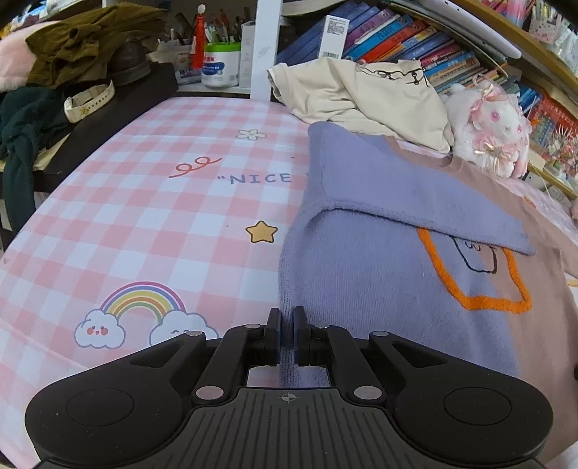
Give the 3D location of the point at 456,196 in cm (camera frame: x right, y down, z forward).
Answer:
(20.8, -6.5, 28.8)

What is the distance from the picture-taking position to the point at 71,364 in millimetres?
122

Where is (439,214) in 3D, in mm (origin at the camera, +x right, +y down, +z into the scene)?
(162, -37, 260)

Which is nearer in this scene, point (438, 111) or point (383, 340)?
point (383, 340)

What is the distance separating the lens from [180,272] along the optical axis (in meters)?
0.186

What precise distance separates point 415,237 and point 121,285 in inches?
10.00

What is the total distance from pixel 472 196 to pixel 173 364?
374mm

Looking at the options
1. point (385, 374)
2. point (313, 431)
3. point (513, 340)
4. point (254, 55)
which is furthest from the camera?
point (254, 55)

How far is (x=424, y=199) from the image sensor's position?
0.272 m

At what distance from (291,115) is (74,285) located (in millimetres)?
395

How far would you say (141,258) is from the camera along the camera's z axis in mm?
189

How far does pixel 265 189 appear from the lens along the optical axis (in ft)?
0.865

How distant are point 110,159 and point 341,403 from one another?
14.29 inches

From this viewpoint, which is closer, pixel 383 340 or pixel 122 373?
pixel 122 373

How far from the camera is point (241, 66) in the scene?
0.468 metres

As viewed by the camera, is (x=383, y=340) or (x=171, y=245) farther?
(x=171, y=245)

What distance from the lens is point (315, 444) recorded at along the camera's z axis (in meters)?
0.044

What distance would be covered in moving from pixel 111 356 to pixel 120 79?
1.494 feet

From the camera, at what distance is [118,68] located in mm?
317

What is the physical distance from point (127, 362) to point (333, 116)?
1.407 feet

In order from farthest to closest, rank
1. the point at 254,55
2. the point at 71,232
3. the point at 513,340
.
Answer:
1. the point at 254,55
2. the point at 71,232
3. the point at 513,340

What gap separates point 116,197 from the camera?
232 millimetres

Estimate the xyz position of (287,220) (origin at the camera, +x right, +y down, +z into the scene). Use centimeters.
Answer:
(-0.2, -2.4, 23.7)
